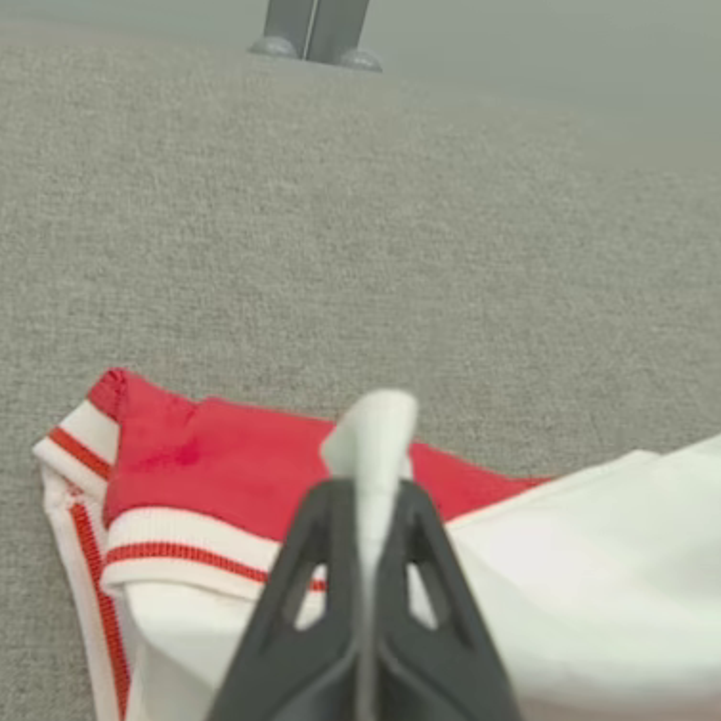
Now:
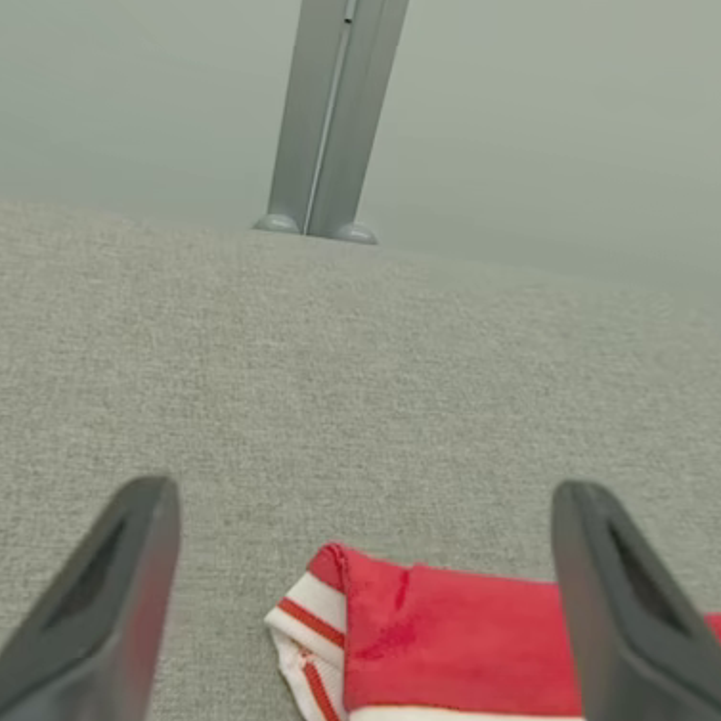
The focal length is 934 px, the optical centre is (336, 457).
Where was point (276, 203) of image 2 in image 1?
[273, 25]
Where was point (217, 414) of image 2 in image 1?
[229, 265]
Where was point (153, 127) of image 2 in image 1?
out of view
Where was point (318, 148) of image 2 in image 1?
out of view
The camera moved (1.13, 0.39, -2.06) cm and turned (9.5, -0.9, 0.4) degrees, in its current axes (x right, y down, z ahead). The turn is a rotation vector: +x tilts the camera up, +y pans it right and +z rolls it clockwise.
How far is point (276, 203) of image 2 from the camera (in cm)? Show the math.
In image 1: (273, 25)
Lens distortion: small
With the camera's turn undone = (273, 25) rotated by (-9.5, 0.9, -0.4) degrees = (289, 202)
Parallax in x = 289 - 276 = 13 px
Pixels from centre = 289 - 336 = -47 px
Depth = (focal length × move right - pixels from centre × move ahead) / parallax = (934 × 1.13 - (-47) × (-2.06)) / 13 = (1055.42 - 96.82) / 13 = 958.6 / 13 = 73.7 cm
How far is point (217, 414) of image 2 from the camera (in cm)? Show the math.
In image 1: (229, 265)
Lens distortion: small
With the camera's turn undone = (229, 265) rotated by (-9.5, 0.9, -0.4) degrees = (245, 423)
Parallax in x = 245 - 217 = 28 px
Pixels from centre = 245 - 336 = -91 px
Depth = (focal length × move right - pixels from centre × move ahead) / parallax = (934 × 1.13 - (-91) × (-2.06)) / 28 = (1055.42 - 187.46) / 28 = 867.96 / 28 = 31.0 cm
